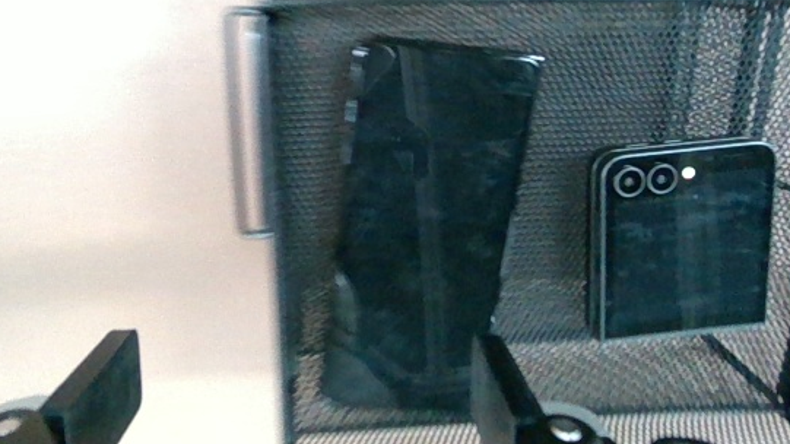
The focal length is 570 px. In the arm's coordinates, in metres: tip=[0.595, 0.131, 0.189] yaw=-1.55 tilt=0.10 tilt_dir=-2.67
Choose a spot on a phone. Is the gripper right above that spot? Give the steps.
Phone: at (681, 212)
Spot straight below the gripper: (312, 246)
Gap right in the image ~ 0.161 m
Gap up in the image ~ 0.009 m
Image right, in the arm's axes = (cos(yaw), sin(yaw)) = (cos(-1.55), sin(-1.55)) = (0.021, -1.000)
Image up, in the arm's axes = (-sin(yaw), cos(yaw)) = (1.000, 0.021)
Move = gap right * image right + gap up * image up = 0.161 * (0.021, -1.000) + 0.009 * (1.000, 0.021) = (0.012, -0.161) m
New position = tip + move = (0.595, 0.131) + (0.012, -0.161) = (0.607, -0.030) m
Distance to move = sqrt(0.012**2 + (-0.161)**2) = 0.161 m
Lined up (within 0.02 m)? 0.161 >= 0.02, so no
